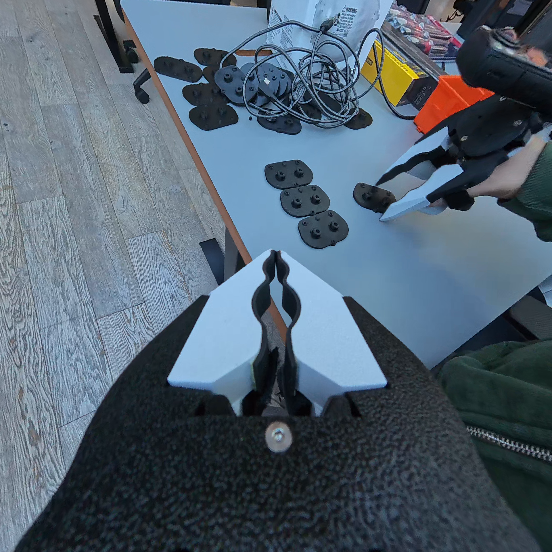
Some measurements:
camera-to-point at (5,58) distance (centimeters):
126
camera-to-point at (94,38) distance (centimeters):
148
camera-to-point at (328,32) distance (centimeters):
35
